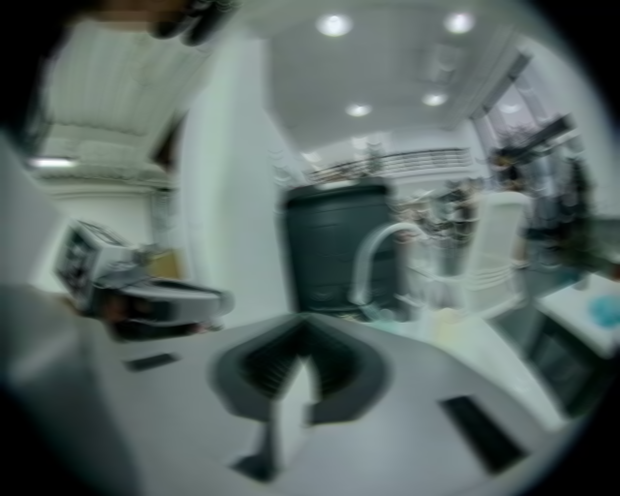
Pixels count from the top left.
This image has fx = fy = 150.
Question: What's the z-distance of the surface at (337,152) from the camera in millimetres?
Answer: ~5694 mm

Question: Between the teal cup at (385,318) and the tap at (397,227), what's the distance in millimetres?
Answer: ~269 mm

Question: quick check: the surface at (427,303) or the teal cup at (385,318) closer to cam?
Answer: The teal cup at (385,318)

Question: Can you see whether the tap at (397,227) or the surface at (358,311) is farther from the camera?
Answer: The surface at (358,311)

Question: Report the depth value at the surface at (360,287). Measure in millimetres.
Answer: ~316 mm

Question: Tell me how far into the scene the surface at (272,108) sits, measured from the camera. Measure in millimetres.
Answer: ~3790 mm

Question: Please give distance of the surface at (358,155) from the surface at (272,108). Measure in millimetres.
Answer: ~3859 mm

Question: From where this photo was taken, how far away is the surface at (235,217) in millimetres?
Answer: ~383 mm

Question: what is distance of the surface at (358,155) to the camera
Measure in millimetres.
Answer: ~5532 mm

